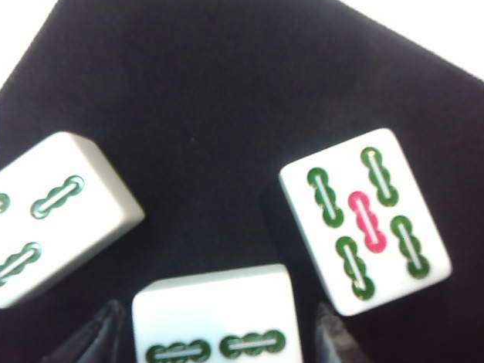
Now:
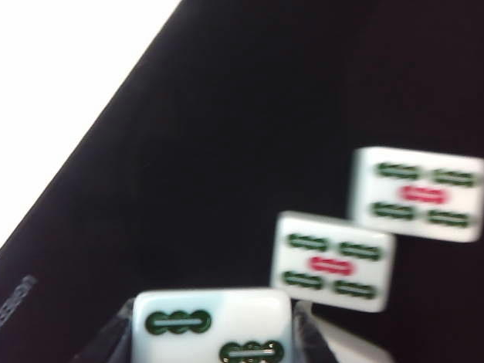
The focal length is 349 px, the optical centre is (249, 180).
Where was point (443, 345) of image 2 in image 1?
out of view
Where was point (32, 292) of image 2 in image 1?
out of view
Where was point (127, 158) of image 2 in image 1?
out of view
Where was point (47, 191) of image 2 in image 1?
out of view
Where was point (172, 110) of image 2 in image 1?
out of view
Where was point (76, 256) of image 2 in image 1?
out of view
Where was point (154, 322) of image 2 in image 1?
moved
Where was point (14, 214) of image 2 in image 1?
out of view
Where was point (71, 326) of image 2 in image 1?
out of view
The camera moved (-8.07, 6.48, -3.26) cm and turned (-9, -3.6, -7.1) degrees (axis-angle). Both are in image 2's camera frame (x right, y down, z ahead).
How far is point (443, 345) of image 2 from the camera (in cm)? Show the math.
Same point in image 1: out of view, so can't triangulate
Depth ≈ 16.0 cm
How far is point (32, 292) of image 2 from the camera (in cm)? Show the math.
Same point in image 1: out of view, so can't triangulate
Depth ≈ 18.1 cm
